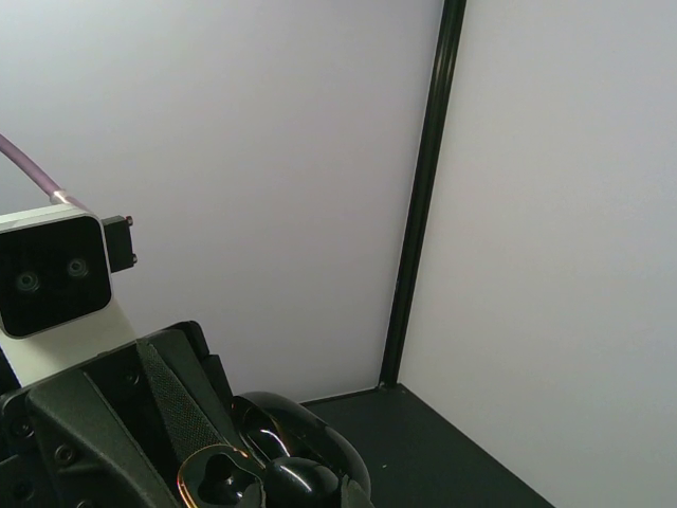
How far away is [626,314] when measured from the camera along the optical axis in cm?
63.9

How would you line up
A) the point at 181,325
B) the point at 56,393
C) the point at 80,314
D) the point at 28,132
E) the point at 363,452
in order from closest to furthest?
the point at 56,393, the point at 80,314, the point at 181,325, the point at 28,132, the point at 363,452

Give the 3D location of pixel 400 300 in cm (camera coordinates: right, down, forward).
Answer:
(12.8, 9.8, 99.3)

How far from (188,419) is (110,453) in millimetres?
26

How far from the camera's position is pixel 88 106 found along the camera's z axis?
0.602 meters

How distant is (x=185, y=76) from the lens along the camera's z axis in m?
0.658

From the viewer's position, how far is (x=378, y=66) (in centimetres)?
82.7

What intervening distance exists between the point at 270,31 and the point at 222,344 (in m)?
0.533

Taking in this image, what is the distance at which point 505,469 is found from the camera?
79.0cm

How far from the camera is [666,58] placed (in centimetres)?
59.3

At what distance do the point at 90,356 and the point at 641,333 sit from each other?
0.666m

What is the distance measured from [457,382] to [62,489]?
2.703 ft

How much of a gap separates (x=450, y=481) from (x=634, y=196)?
491mm

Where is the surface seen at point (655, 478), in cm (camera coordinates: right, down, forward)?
(39.8, 28.5, 61.7)

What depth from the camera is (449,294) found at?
2.941ft

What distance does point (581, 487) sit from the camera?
695 millimetres

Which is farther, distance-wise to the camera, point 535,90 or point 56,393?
point 535,90

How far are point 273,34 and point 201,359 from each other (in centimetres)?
64.1

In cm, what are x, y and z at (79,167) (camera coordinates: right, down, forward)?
(-36.9, -12.3, 61.8)

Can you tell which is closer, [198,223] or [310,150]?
[198,223]

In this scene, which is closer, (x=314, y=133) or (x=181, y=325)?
(x=181, y=325)

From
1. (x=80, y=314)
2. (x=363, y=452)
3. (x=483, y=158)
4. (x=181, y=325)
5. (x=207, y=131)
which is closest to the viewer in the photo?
(x=80, y=314)

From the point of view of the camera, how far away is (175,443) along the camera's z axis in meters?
0.143
